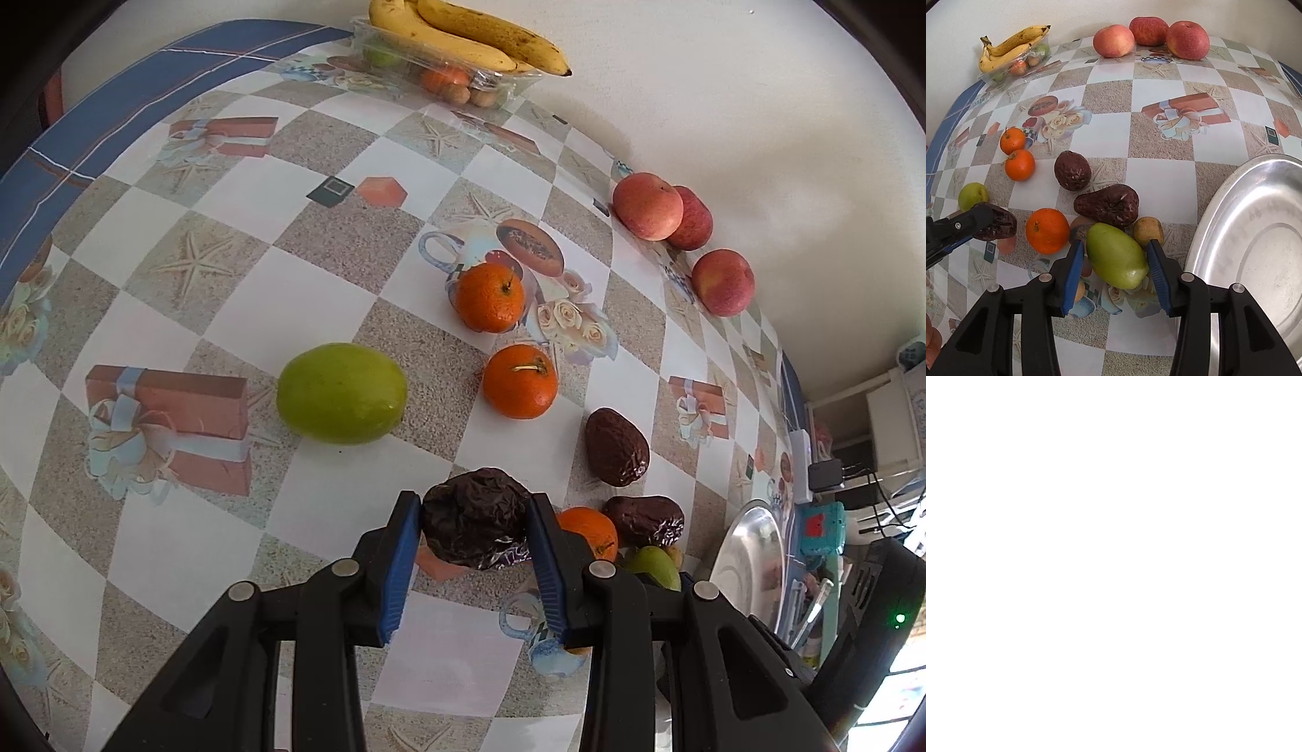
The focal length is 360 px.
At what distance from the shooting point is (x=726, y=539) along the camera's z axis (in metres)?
0.197

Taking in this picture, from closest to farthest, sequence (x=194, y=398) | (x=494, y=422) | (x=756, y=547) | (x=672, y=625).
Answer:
(x=672, y=625) < (x=194, y=398) < (x=494, y=422) < (x=756, y=547)

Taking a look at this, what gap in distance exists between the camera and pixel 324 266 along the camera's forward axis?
16.1 cm

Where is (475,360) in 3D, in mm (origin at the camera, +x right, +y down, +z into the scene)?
(3, -24, 184)

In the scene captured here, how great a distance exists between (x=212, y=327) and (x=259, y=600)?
0.413 ft

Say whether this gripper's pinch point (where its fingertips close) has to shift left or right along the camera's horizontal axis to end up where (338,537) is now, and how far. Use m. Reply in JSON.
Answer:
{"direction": "left", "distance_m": 0.053}

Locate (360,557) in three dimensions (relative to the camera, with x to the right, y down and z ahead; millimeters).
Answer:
(-28, 39, 84)

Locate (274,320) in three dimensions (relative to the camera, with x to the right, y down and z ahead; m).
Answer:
(-0.090, -0.040, 0.144)

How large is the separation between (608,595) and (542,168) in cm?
32.4

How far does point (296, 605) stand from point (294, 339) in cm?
11.8

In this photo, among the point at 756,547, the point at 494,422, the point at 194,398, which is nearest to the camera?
the point at 194,398

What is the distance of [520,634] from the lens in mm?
152

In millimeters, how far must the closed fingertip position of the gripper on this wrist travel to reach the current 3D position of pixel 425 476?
32

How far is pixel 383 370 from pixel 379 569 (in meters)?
0.072

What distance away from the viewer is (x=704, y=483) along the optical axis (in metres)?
0.247

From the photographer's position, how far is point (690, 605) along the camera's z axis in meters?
0.061

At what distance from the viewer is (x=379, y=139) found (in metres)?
0.195

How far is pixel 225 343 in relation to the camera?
0.131 meters

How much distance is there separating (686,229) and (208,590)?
0.488 metres

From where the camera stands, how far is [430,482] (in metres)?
0.156

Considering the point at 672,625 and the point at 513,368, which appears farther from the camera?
the point at 513,368

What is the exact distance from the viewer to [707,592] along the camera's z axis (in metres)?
0.062

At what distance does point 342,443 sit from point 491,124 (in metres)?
0.323

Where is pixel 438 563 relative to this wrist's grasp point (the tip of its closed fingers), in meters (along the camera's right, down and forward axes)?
(-0.014, 0.034, 0.016)

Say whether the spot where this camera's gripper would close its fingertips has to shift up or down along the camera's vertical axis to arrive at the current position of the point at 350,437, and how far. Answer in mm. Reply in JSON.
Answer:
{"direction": "up", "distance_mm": 24}

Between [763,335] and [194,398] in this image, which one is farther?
[763,335]

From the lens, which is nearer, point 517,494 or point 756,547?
point 517,494
